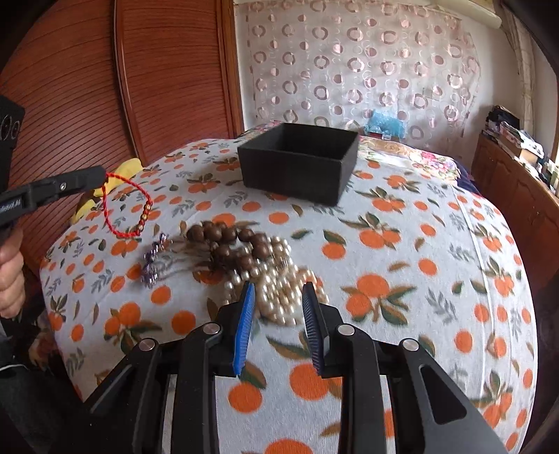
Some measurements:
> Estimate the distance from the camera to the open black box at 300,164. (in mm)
Depth: 219 mm.
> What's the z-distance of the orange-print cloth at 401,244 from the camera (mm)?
About 187 mm.
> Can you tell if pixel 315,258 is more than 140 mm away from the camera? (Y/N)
Y
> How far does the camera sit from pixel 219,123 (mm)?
Somewhere near 1193 mm.
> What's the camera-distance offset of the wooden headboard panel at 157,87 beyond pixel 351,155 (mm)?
Something like 461 mm.
